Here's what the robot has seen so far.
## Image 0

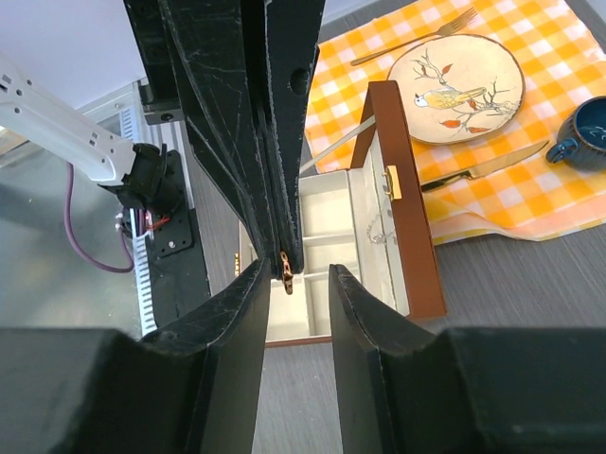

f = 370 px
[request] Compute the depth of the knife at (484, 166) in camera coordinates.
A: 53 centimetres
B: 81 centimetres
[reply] A
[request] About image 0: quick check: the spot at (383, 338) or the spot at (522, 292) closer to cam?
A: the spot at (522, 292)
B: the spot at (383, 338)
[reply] B
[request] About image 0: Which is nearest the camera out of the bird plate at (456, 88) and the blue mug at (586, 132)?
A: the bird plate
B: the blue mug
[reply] B
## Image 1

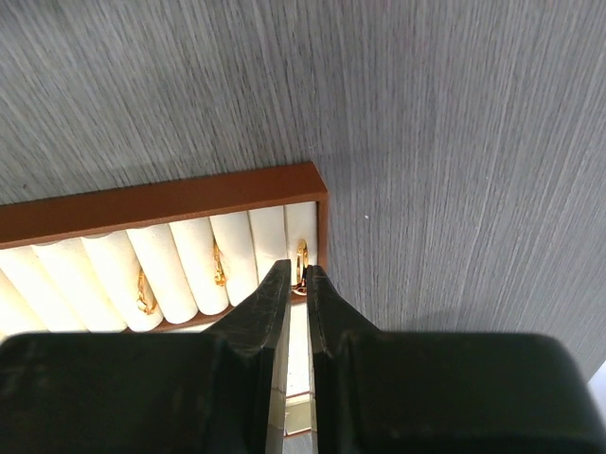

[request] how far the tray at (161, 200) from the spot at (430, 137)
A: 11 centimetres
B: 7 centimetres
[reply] A
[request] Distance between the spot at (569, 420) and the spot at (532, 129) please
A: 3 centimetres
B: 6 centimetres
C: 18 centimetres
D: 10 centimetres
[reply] C
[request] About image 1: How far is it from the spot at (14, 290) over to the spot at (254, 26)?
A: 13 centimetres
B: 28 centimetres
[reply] A
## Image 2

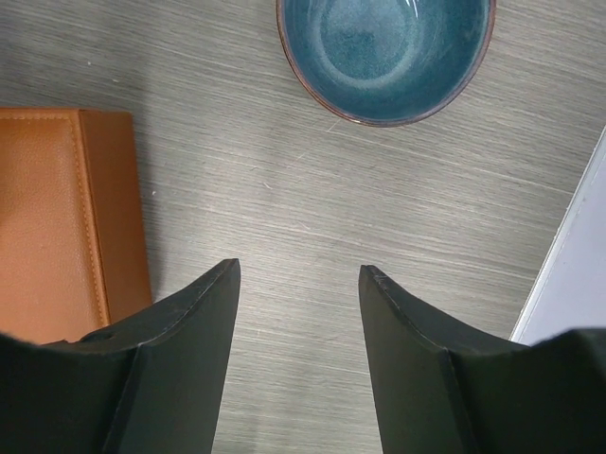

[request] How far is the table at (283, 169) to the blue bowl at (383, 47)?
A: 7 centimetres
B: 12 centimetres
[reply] B
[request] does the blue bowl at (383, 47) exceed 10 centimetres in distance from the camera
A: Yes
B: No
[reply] A
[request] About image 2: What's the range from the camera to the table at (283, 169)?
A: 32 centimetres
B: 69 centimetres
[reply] A
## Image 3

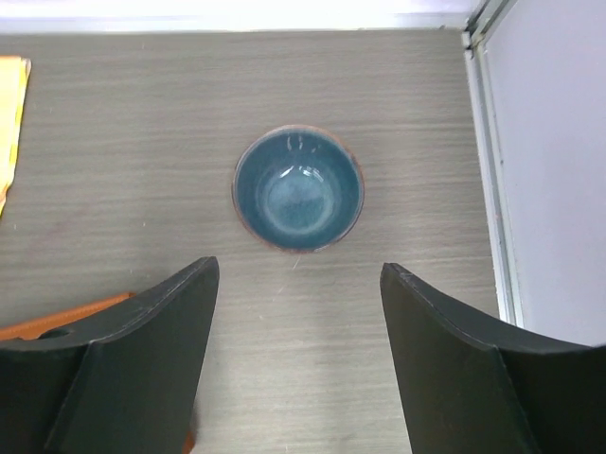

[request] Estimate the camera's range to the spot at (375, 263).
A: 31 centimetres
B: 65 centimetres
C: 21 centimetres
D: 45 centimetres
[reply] D
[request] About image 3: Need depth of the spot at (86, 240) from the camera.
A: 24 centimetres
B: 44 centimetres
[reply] B
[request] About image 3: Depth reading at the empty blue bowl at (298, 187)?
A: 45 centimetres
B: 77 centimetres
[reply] A
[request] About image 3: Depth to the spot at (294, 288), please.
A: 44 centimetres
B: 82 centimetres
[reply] A
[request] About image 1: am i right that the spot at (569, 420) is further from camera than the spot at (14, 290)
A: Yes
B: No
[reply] B
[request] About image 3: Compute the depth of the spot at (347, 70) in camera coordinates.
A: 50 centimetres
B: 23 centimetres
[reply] A
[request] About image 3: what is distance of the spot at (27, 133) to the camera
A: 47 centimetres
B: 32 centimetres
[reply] A
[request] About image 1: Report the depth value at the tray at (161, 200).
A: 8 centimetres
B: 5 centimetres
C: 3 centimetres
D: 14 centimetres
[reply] D
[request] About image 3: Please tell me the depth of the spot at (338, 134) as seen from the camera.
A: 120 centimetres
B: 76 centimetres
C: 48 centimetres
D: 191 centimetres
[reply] C
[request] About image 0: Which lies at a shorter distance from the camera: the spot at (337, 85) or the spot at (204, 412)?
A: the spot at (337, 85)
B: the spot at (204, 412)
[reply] B
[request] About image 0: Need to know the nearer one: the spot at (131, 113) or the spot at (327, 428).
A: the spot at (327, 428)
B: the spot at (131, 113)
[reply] A
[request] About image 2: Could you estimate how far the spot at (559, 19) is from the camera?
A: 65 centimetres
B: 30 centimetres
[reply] B
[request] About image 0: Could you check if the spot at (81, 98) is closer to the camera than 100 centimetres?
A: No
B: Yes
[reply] B
